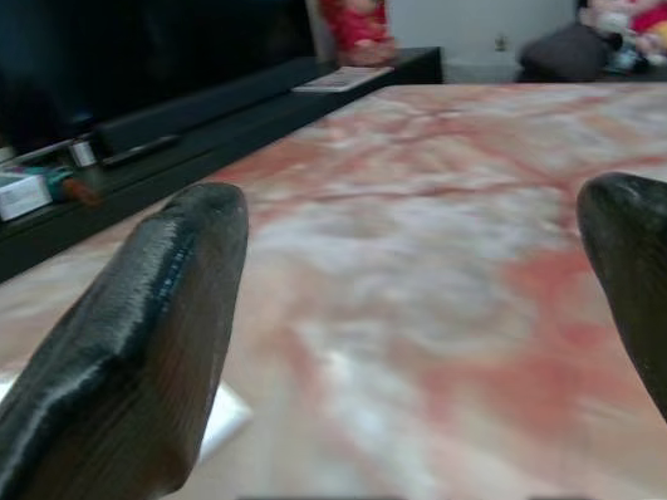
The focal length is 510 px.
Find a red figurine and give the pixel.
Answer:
(351,0)

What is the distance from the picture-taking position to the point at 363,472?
19.9 centimetres

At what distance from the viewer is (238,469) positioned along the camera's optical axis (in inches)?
8.30

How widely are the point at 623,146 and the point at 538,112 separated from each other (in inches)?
5.12

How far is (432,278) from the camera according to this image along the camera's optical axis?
304 millimetres

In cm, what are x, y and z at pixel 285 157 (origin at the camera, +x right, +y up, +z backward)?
(-5.3, 10.3, -55.9)

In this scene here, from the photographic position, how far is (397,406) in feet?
0.736

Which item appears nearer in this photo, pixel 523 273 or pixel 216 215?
pixel 216 215

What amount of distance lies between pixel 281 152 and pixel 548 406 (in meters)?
0.433

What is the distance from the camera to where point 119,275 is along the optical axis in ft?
0.215

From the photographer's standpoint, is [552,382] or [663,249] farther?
[552,382]

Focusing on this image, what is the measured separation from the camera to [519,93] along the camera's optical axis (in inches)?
23.85

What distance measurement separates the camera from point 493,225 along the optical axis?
34.4 cm

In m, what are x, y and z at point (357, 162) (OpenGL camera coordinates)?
(0.023, 0.088, -0.503)

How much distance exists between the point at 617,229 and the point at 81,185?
44.82 inches

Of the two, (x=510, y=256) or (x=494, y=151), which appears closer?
(x=510, y=256)

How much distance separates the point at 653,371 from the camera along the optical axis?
7.8cm

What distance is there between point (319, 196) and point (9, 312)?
0.798 ft
